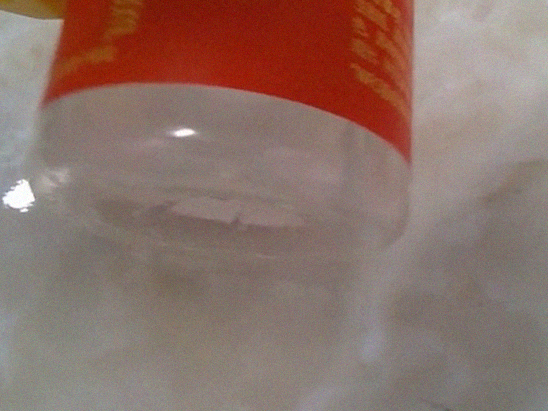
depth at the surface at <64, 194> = 11.8 cm
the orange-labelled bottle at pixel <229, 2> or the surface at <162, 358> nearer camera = The orange-labelled bottle at pixel <229, 2>
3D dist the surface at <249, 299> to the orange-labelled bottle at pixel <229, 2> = 6.5 cm
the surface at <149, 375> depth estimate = 11.1 cm
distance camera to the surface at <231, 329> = 11.3 cm
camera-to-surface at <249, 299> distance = 11.5 cm
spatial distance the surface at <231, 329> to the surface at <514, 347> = 6.3 cm
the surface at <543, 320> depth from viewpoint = 11.6 cm
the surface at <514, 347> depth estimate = 11.5 cm
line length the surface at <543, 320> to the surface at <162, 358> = 8.5 cm
